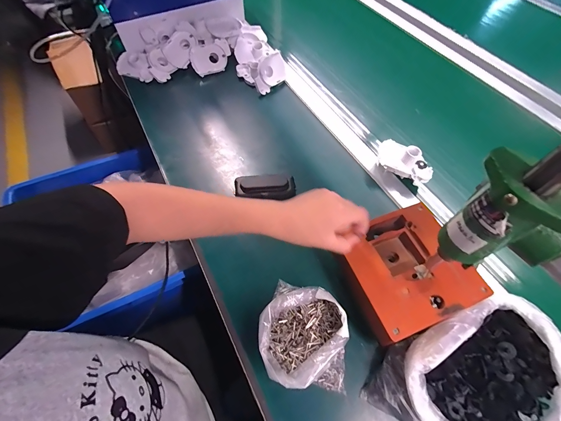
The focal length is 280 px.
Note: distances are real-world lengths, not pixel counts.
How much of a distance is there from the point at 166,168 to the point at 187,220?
0.853 ft

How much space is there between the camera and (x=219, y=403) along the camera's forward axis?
0.57 meters

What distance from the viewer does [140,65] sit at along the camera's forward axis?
0.66m

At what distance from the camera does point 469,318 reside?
346 mm

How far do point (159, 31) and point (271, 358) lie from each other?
73.0 cm

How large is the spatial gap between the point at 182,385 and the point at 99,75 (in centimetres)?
116.3

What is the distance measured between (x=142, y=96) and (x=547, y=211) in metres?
0.75

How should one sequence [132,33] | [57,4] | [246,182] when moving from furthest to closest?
[57,4], [132,33], [246,182]

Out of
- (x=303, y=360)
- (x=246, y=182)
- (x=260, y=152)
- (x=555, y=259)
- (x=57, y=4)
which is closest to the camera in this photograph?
(x=555, y=259)

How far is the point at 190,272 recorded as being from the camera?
0.59m

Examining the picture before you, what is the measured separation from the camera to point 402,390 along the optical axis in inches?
12.89

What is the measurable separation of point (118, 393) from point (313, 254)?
0.29m

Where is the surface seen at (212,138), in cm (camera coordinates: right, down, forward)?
(-14.2, -14.9, 58.1)

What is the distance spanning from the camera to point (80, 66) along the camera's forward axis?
101.4 cm

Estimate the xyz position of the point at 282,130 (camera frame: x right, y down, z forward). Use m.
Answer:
(0.003, -0.167, 0.584)

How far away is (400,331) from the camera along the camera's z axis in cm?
32.6

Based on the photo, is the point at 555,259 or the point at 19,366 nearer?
the point at 19,366

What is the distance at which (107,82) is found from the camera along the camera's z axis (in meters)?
1.11

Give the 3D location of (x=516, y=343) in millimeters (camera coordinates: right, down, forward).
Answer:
(293, 165, 347)

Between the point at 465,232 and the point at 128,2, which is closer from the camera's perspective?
the point at 465,232

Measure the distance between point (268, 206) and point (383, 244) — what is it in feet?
0.64

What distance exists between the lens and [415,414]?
31.7 cm
